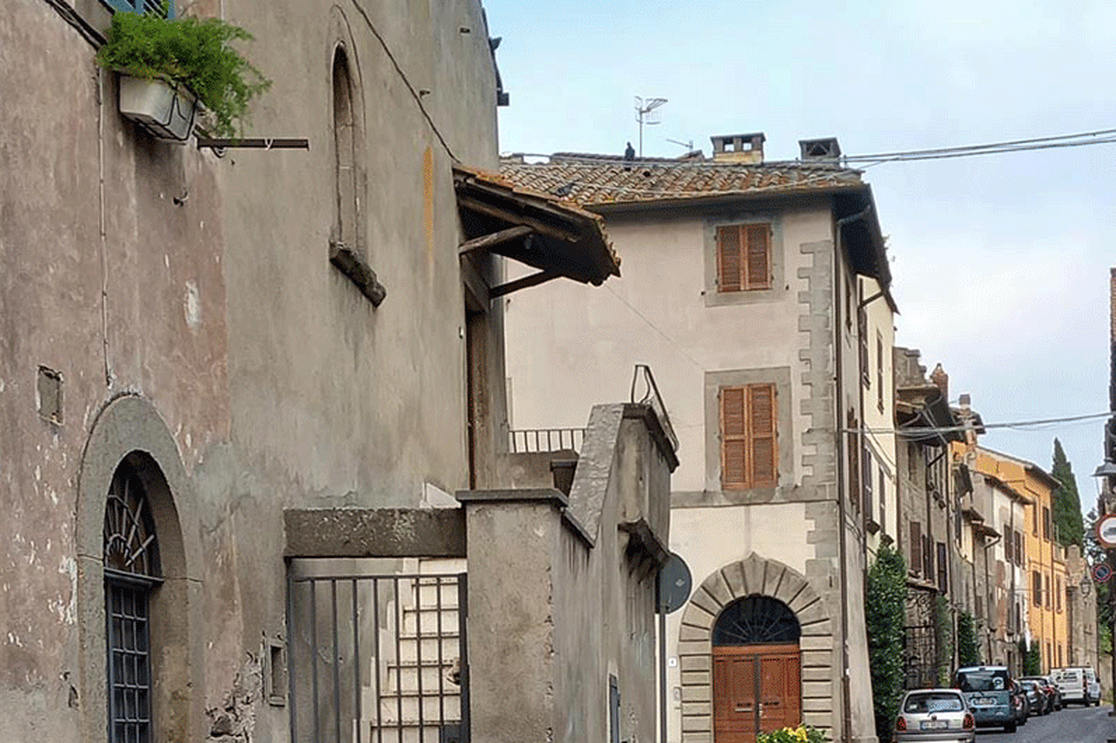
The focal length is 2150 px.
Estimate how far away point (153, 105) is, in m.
8.96
